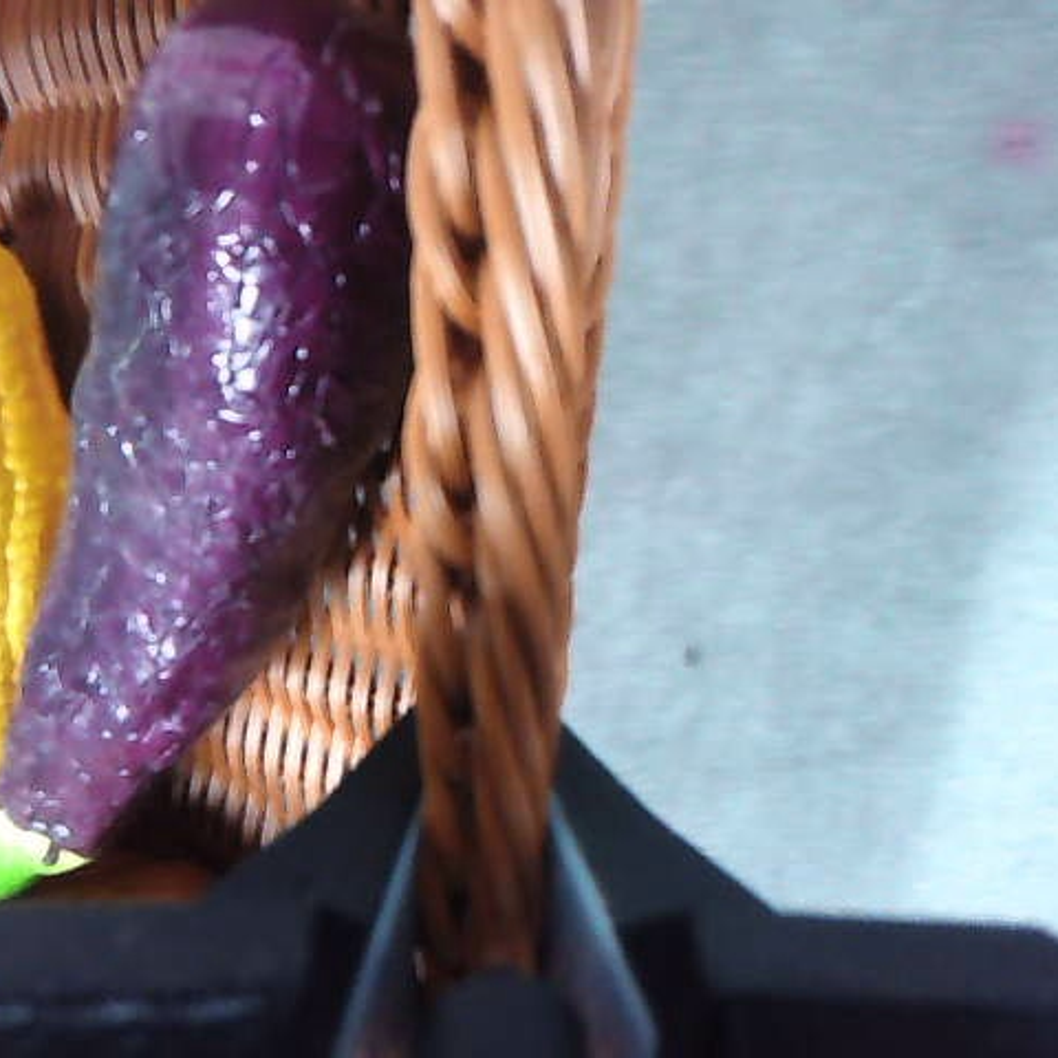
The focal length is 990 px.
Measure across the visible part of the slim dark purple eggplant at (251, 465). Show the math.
True span: about 4.2 cm
Opposite edges: (75, 430), (356, 486)
Span in the image = sqrt((356 - 75)^2 + (486 - 430)^2) = 287 px
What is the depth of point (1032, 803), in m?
0.23
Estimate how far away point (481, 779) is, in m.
0.10
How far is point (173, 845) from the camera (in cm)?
20.0
